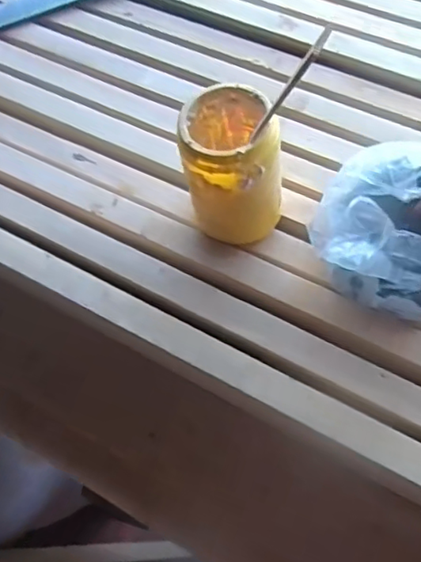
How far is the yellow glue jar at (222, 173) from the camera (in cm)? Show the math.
Edge pixels: (226, 83), (231, 244)
Actual size ≈ 15.8 cm
Size in pixels = √((231 - 226)² + (244 - 83)²) = 161 px
Focal length ≈ 590 px
Distance = focal length · actual size / size in pixels = 590 · 15.8 / 161 = 57.9 cm
